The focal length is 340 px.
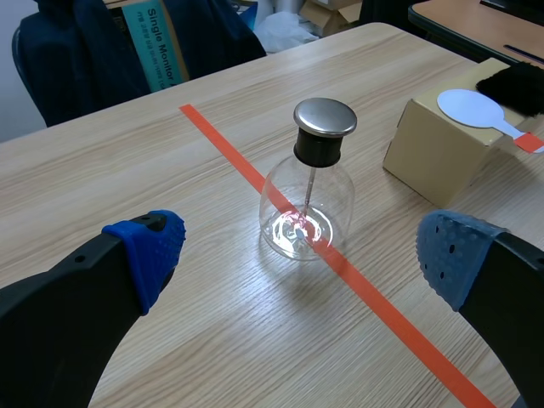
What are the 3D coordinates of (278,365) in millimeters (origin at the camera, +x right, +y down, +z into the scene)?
(3, 132, 286)

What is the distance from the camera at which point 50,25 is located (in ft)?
1.711

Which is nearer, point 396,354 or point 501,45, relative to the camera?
point 396,354

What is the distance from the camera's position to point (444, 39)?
754 mm

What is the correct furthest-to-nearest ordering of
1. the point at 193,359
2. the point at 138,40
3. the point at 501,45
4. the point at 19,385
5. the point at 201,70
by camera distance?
the point at 501,45, the point at 201,70, the point at 138,40, the point at 193,359, the point at 19,385

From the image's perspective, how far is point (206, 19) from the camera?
1.923 ft

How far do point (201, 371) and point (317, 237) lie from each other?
6.21 inches

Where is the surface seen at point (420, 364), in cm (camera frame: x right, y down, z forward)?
(12.7, 13.3, 28.9)

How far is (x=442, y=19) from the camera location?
77.1 centimetres

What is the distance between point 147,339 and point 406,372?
22.8 cm

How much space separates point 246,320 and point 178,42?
0.495 metres

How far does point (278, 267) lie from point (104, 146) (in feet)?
0.979

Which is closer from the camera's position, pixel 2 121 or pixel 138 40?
pixel 138 40

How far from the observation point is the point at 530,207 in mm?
408

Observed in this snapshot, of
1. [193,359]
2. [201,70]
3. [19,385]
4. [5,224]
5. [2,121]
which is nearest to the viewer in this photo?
[19,385]

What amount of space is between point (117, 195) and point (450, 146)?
381 millimetres

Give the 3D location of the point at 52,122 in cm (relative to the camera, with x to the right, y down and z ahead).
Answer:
(-37.6, -15.0, 55.8)

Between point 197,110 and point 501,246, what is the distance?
1.625ft

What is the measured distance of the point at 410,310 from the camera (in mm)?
320

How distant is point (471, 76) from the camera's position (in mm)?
398

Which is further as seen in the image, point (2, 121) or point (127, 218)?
point (2, 121)

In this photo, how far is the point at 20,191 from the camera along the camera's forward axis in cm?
40.0

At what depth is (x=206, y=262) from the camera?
346 millimetres
